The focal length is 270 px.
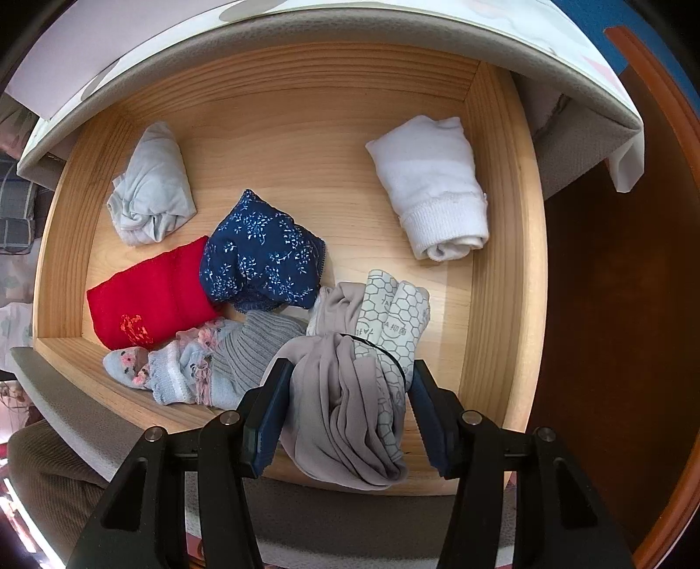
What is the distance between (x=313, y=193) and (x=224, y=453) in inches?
8.32

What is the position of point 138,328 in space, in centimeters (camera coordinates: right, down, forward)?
(-16.7, 2.6, 16.6)

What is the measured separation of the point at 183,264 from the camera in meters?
0.173

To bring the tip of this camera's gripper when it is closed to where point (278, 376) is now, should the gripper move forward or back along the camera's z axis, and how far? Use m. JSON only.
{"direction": "back", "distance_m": 0.035}

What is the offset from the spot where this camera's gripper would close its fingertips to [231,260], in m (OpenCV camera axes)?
(-0.074, -0.059, 0.030)

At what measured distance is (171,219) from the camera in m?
0.206

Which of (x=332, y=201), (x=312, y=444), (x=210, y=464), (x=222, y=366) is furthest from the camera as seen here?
(x=332, y=201)

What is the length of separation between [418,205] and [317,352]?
12.0cm

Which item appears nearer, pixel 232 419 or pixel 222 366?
pixel 232 419

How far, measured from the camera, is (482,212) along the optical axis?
6.22 inches

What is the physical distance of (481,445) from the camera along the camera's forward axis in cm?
5.8

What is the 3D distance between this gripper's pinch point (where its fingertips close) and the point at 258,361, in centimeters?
6.2

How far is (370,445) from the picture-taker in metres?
0.087

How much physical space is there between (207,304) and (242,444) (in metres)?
0.133

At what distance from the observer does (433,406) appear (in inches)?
3.09

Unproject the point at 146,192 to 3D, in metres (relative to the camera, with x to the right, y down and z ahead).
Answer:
(-0.193, -0.100, 0.191)

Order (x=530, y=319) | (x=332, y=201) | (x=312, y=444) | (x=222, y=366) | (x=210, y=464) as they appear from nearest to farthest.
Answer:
(x=210, y=464), (x=312, y=444), (x=530, y=319), (x=222, y=366), (x=332, y=201)

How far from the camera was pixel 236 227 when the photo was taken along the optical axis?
6.07 inches

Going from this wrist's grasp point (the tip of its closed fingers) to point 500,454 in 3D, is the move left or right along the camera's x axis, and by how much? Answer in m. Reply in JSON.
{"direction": "right", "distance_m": 0.039}

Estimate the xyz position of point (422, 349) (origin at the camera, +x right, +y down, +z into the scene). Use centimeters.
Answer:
(6.0, 4.3, 20.7)

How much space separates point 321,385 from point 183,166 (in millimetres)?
260

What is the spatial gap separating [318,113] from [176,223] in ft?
0.585

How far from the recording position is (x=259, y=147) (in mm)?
231

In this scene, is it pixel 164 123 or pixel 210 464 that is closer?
pixel 210 464

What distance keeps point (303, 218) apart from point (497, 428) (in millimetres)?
206

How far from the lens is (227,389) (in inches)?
6.58

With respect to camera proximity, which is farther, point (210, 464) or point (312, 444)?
point (312, 444)
